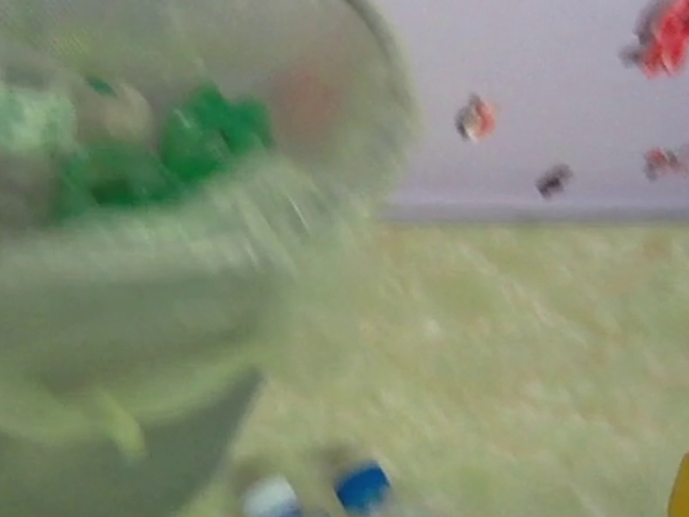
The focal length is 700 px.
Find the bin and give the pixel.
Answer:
[68, 243]

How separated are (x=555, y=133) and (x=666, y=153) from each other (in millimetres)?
157

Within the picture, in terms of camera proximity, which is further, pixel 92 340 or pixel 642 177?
pixel 642 177

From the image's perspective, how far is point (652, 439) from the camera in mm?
569

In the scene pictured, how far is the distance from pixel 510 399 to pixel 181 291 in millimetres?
422

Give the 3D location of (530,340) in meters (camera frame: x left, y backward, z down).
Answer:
(-0.158, -0.603, 0.070)

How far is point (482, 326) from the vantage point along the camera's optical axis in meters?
0.599

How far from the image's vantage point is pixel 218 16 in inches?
14.84

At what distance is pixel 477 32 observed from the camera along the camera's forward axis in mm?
566

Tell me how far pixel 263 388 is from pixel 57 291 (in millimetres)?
337

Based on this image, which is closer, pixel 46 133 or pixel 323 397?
pixel 46 133

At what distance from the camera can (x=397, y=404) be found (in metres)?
0.522

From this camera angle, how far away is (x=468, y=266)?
0.645m

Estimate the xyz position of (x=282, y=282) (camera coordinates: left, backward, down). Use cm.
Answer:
(1.8, -20.6, 0.7)

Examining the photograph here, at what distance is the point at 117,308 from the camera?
185 millimetres

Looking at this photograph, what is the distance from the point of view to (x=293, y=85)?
36.0cm

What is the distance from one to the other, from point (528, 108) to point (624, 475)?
1.061 feet

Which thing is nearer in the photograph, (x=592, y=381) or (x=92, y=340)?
(x=92, y=340)
